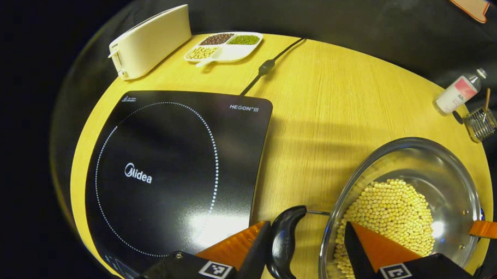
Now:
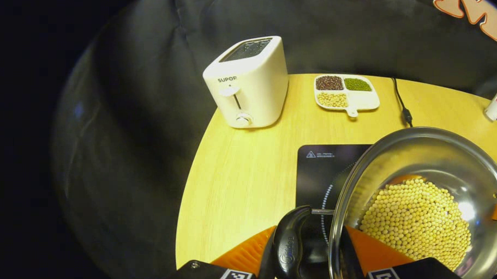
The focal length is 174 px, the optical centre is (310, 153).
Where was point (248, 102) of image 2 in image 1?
[124, 60]
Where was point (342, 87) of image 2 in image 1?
[224, 42]
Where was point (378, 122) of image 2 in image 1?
[228, 75]
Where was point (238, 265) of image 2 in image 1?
on the gripper
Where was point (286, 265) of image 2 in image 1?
on the gripper
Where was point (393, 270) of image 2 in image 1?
on the gripper
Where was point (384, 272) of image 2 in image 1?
on the gripper
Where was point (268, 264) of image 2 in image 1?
on the gripper
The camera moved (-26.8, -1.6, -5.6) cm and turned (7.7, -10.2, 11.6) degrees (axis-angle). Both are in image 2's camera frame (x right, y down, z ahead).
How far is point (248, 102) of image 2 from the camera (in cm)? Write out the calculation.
Match in image 1: (124, 60)
Lens distortion: too large to triangulate
Estimated depth ≈ 27.8 cm
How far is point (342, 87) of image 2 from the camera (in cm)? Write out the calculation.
Match in image 1: (224, 42)
Lens distortion: too large to triangulate
Estimated depth ≈ 40.1 cm
